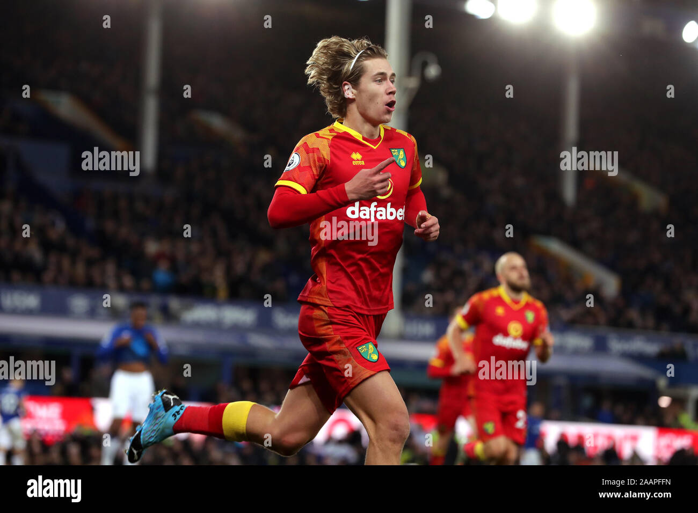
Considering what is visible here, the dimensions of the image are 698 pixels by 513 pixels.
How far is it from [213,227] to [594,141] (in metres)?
16.7

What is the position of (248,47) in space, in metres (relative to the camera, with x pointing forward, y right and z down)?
(33.00, -3.60, -7.49)

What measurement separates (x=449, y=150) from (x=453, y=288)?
9596 millimetres

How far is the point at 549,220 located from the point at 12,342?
612 inches

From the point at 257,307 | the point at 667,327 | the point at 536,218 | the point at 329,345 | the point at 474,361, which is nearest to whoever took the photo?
the point at 329,345

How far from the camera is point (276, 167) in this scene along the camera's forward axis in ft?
75.9

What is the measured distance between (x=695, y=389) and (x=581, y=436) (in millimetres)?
7245

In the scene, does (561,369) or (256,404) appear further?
(561,369)

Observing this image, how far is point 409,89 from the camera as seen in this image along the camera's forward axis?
50.6 feet

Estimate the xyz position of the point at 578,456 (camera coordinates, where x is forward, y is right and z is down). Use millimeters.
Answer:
(12133, 3021, 2639)

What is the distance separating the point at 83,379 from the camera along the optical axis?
17.4 metres

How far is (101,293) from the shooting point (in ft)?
53.4

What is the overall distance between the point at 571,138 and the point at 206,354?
14.3 m

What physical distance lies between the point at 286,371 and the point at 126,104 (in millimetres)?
11953

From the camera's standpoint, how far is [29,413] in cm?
1382

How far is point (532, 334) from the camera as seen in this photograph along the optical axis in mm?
8281

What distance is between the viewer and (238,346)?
663 inches

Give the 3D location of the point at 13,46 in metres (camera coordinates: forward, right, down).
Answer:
(27.00, -9.84, -6.16)

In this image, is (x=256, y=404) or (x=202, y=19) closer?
(x=256, y=404)

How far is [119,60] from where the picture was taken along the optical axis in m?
29.0

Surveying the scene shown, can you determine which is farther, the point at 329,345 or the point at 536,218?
the point at 536,218

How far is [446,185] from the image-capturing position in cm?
2703

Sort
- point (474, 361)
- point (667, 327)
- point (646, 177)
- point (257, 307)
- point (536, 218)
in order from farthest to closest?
point (646, 177) > point (536, 218) > point (667, 327) > point (257, 307) > point (474, 361)
